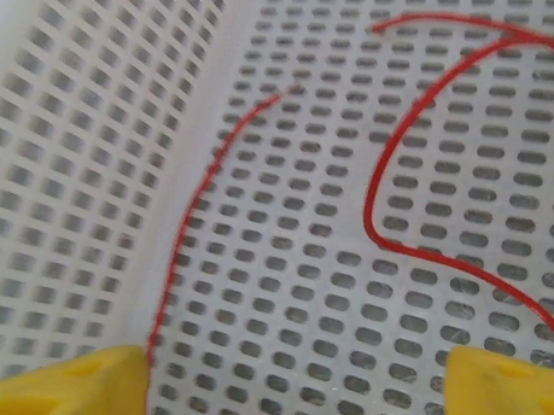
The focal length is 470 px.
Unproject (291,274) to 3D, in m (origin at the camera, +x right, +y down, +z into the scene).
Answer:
(0.006, 0.029, 0.207)

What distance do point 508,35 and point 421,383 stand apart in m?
0.153

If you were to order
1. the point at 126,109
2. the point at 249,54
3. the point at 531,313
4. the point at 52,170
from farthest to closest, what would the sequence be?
the point at 249,54, the point at 126,109, the point at 52,170, the point at 531,313

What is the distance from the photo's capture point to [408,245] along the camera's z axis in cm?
19.2

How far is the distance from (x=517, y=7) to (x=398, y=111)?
0.236 feet

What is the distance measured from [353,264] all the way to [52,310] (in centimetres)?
12.7

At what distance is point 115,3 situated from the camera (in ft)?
0.674

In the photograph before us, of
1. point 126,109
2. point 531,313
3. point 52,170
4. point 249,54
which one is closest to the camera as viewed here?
point 531,313

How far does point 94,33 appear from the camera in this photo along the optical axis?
0.656 ft

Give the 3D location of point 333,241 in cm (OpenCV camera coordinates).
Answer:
(2.5, 1.5, 20.4)

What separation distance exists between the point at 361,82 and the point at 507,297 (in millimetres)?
117

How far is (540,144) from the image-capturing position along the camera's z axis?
0.185 meters

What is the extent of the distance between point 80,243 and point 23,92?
0.215 feet

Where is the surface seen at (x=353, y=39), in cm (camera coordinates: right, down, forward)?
(3.8, -8.4, 23.1)

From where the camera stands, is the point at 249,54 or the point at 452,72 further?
the point at 249,54

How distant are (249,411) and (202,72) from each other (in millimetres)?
164

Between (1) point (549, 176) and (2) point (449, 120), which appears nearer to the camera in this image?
(1) point (549, 176)

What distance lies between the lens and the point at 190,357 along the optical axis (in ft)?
0.695

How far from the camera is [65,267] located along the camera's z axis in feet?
0.664

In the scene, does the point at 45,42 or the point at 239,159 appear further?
the point at 239,159

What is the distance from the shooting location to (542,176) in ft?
0.595

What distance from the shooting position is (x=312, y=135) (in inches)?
8.80

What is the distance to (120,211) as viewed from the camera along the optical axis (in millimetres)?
220
